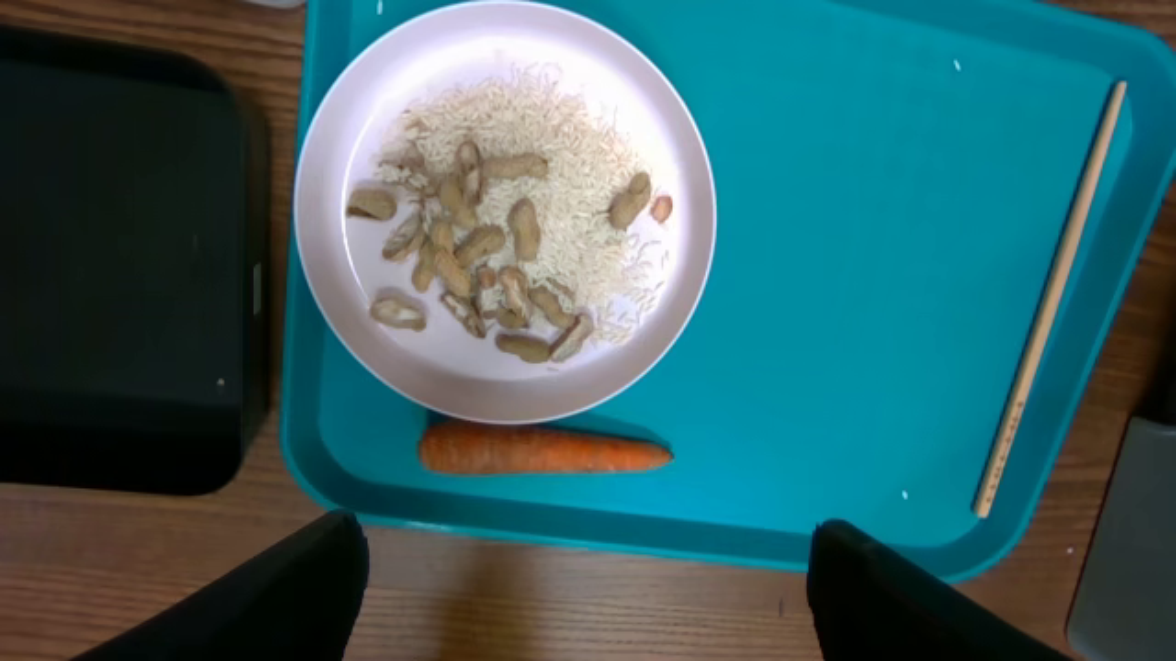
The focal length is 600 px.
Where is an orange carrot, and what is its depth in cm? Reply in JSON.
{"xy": [467, 448], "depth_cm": 28.7}
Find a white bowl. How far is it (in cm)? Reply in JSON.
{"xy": [463, 44], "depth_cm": 25.5}
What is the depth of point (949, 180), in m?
0.301
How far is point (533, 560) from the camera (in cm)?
33.7
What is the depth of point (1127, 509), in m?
0.347
